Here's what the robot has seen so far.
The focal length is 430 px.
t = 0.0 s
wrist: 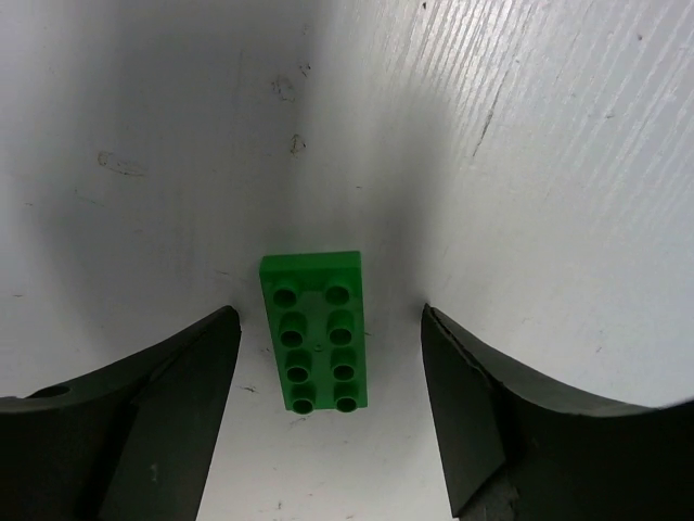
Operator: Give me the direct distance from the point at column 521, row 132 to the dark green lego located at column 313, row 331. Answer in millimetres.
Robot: The 3D distance between the point at column 521, row 132 and the dark green lego located at column 313, row 331 comes to 87 millimeters.
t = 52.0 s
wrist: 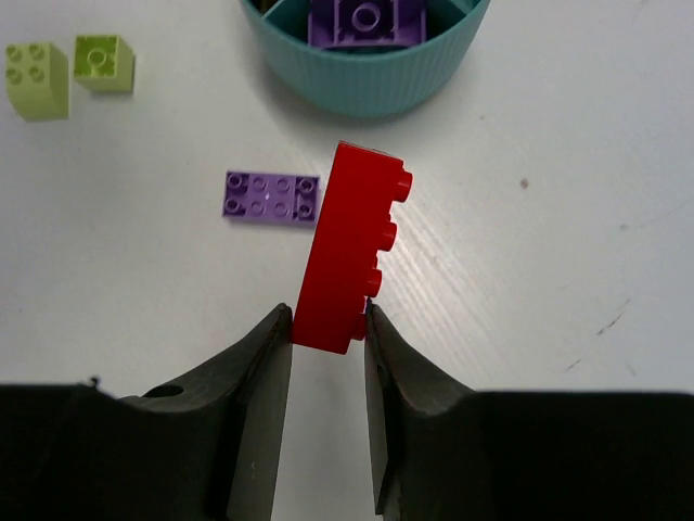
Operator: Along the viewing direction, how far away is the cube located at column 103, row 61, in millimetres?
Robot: From the viewpoint of this photo, the cube located at column 103, row 61 is 292 millimeters away.
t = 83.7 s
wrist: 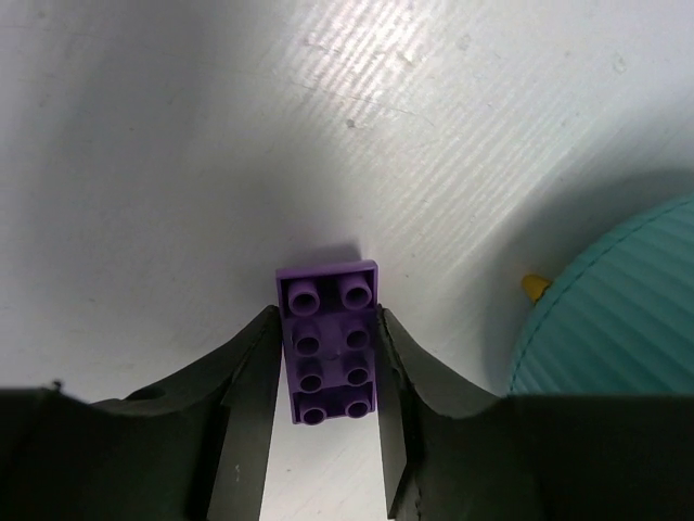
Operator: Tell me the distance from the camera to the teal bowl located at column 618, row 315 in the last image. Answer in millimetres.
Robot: Relative to the camera, the teal bowl located at column 618, row 315 in the last image sits at a depth of 123 millimeters.
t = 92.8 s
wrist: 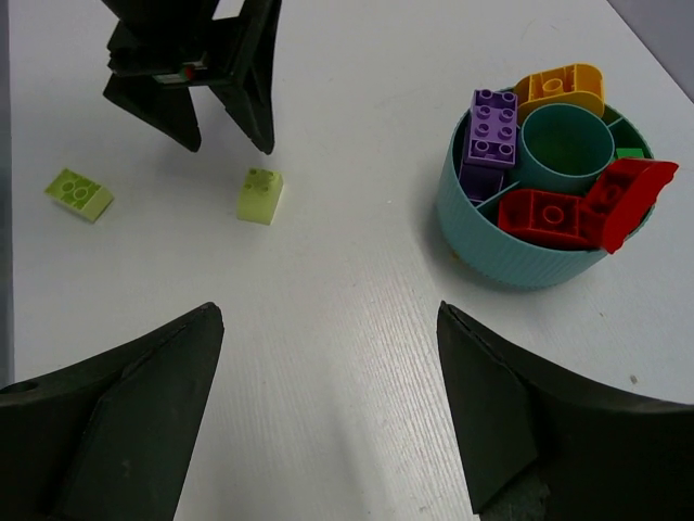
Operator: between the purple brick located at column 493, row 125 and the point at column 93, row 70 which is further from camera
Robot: Out of the purple brick located at column 493, row 125 and the point at column 93, row 70, the one further from the camera is the point at column 93, row 70.
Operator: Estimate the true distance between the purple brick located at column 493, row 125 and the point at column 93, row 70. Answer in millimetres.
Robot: Taking depth into account, the purple brick located at column 493, row 125 and the point at column 93, row 70 are 453 millimeters apart.
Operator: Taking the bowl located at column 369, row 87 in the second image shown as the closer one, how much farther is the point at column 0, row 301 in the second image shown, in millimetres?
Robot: How much farther the point at column 0, row 301 in the second image shown is than the bowl located at column 369, row 87 in the second image shown from the camera: 69 millimeters.
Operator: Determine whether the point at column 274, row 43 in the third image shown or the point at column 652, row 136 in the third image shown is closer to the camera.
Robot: Out of the point at column 274, row 43 in the third image shown and the point at column 652, row 136 in the third image shown, closest to the camera is the point at column 274, row 43 in the third image shown.
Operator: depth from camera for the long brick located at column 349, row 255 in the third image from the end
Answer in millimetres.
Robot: The long brick located at column 349, row 255 in the third image from the end appears at a camera distance of 127 millimeters.
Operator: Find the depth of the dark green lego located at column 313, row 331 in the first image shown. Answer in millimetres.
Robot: The depth at the dark green lego located at column 313, row 331 in the first image shown is 142 millimeters.
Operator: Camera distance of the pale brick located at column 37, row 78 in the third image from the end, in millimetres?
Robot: The distance between the lens and the pale brick located at column 37, row 78 in the third image from the end is 293 millimeters.
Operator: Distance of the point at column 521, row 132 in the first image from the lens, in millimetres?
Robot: By my estimate, the point at column 521, row 132 in the first image is 116 millimeters from the camera.
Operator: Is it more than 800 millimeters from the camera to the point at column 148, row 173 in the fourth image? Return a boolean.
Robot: false
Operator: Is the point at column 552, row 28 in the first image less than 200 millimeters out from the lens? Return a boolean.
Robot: true
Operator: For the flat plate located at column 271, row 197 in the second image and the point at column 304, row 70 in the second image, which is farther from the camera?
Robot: Between the flat plate located at column 271, row 197 in the second image and the point at column 304, row 70 in the second image, the greater distance from the camera belongs to the flat plate located at column 271, row 197 in the second image.
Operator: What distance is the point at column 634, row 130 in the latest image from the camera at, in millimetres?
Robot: The depth at the point at column 634, row 130 in the latest image is 315 millimeters.
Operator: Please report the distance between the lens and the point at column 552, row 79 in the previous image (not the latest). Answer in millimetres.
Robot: The point at column 552, row 79 in the previous image (not the latest) lies at roughly 134 millimeters from the camera.
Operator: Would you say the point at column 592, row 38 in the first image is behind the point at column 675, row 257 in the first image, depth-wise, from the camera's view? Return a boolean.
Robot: false
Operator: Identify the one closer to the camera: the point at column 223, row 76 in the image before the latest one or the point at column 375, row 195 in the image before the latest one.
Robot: In the depth comparison of the point at column 223, row 76 in the image before the latest one and the point at column 375, row 195 in the image before the latest one, the closer one is the point at column 223, row 76 in the image before the latest one.
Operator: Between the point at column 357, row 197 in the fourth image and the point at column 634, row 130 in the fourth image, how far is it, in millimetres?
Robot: distance from the point at column 634, row 130 in the fourth image to the point at column 357, row 197 in the fourth image is roughly 229 millimeters
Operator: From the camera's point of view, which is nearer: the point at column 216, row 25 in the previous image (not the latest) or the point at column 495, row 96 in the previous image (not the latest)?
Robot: Looking at the point at column 216, row 25 in the previous image (not the latest) and the point at column 495, row 96 in the previous image (not the latest), what sits nearer the lens is the point at column 216, row 25 in the previous image (not the latest).
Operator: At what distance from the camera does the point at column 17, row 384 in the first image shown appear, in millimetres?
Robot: The distance between the lens and the point at column 17, row 384 in the first image shown is 167 millimeters.
